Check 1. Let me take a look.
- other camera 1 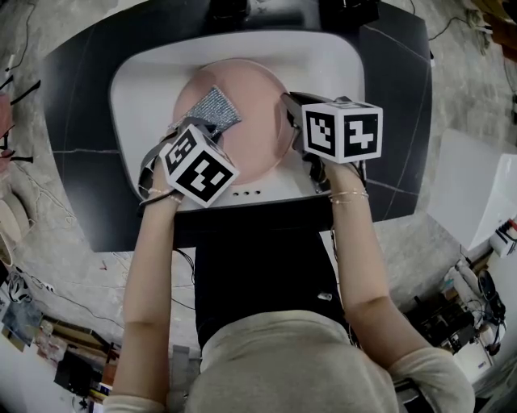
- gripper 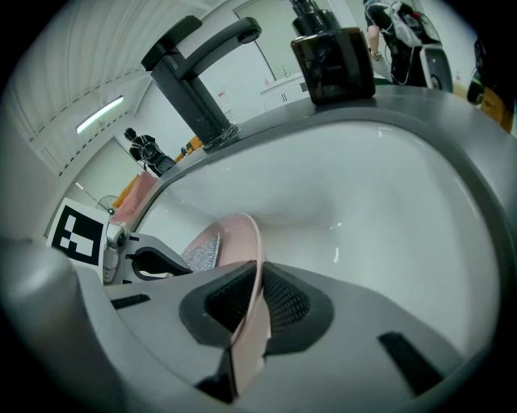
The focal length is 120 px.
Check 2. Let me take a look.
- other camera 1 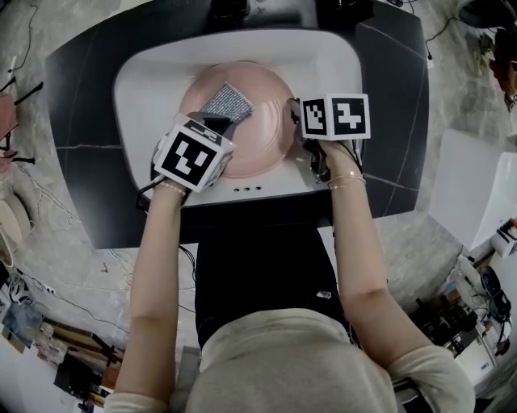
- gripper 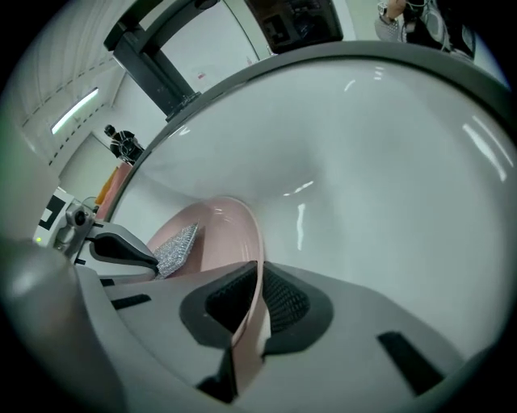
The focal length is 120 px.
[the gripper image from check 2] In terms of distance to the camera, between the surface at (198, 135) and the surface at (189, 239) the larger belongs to the surface at (189, 239).
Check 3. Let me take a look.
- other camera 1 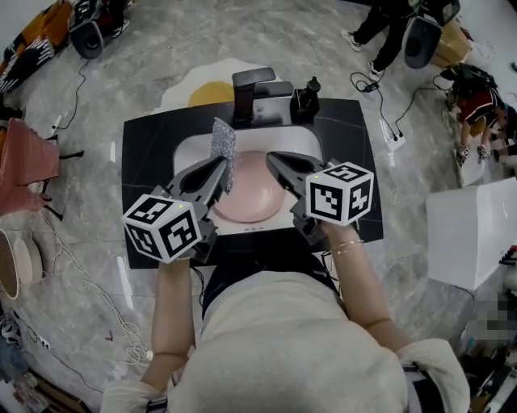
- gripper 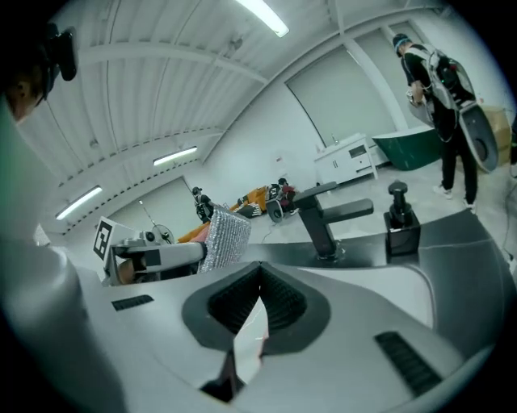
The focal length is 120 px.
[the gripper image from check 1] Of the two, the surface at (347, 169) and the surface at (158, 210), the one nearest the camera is the surface at (347, 169).
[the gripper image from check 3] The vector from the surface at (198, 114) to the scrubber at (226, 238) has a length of 121.9 inches.
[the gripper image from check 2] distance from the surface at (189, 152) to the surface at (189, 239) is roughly 4.7 inches
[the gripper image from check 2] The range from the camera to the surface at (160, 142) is 5.8 inches.
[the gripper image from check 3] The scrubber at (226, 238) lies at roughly 6.3 inches from the camera.
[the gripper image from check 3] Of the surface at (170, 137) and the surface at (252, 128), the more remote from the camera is the surface at (252, 128).
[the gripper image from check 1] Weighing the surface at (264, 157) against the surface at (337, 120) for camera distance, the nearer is the surface at (337, 120).
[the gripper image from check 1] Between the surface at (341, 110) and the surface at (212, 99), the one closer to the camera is the surface at (341, 110).
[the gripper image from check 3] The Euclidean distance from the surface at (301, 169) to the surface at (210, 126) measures 104.3 inches.
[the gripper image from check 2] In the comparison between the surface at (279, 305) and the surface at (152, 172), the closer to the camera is the surface at (279, 305).
